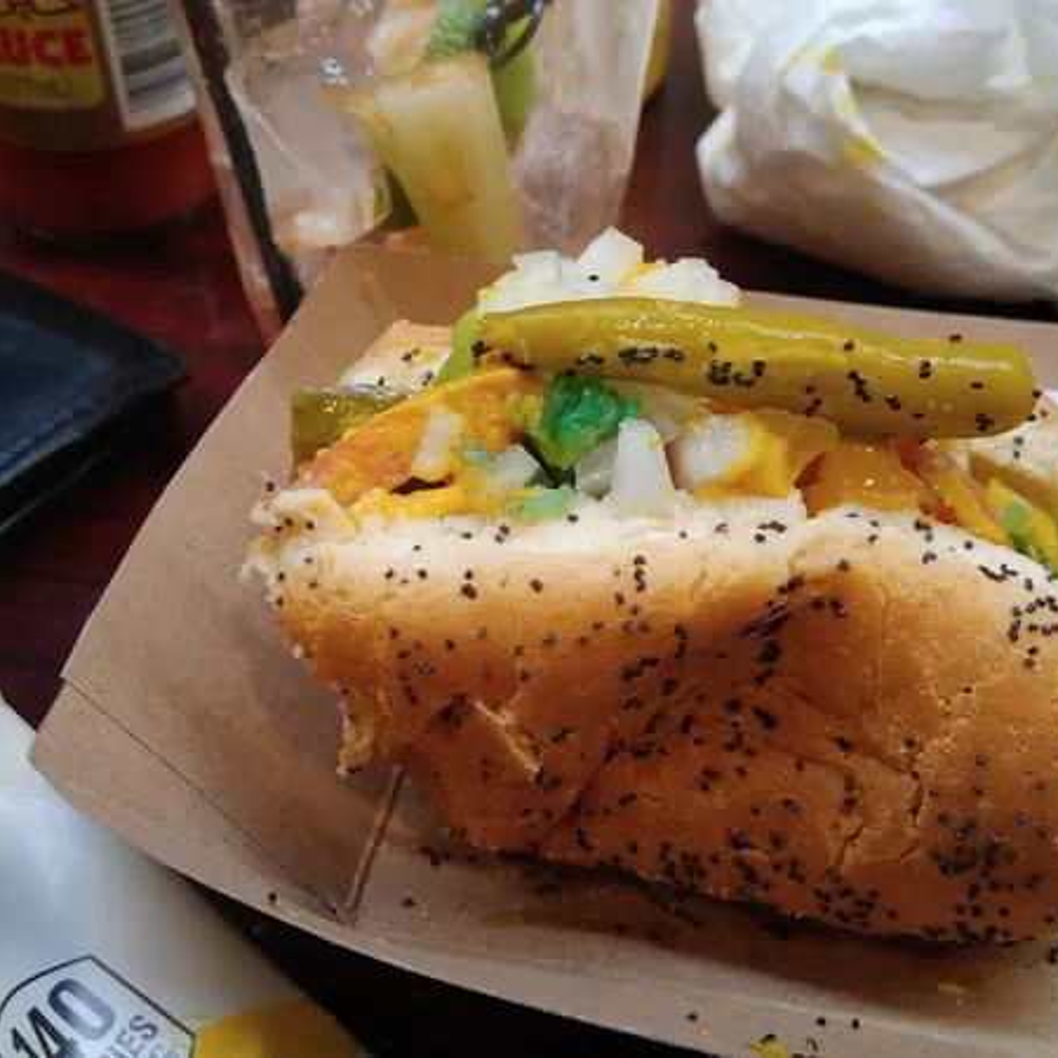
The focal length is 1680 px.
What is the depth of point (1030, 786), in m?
0.28
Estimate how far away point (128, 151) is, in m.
0.41
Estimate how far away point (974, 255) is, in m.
0.40
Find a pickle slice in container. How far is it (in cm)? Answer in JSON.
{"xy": [447, 153], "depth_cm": 35.9}
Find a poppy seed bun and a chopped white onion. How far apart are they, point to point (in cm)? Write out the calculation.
Poppy seed bun: pixel (739, 701), depth ≈ 29.9 cm
Chopped white onion: pixel (685, 283), depth ≈ 30.6 cm
Gap in the image plane ≈ 7.6 cm
Depth gap = 30.6 − 29.9 = 0.7 cm
Straight-line distance = √(gap in the image plane² + depth gap²) = √(7.6² + 0.7²) = 7.6 cm
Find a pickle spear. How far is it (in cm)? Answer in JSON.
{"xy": [777, 365], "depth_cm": 27.8}
